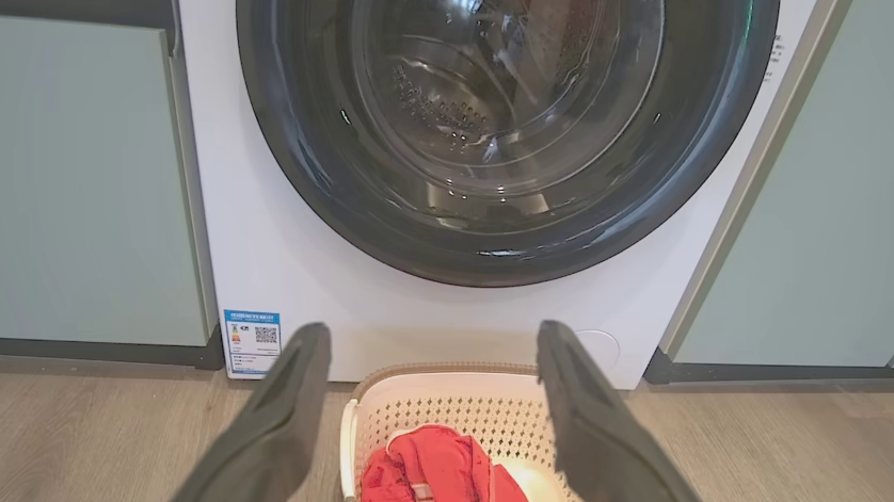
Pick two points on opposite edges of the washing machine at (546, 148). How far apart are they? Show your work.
Real span ≈ 59.4 cm
Endpoints: (196, 148), (750, 148)
Apparent span = 750 - 196 = 554 px
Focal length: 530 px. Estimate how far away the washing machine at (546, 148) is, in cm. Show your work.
Depth = focal length * real span / apparent span = 530 * 59.4 / 554 = 56.8 cm
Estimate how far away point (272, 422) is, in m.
0.081
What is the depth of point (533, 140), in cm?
57.3
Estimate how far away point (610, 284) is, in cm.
67.9
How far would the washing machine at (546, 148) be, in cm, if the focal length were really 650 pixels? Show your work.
Depth = focal length * real span / apparent span = 650 * 59.4 / 554 = 69.7 cm
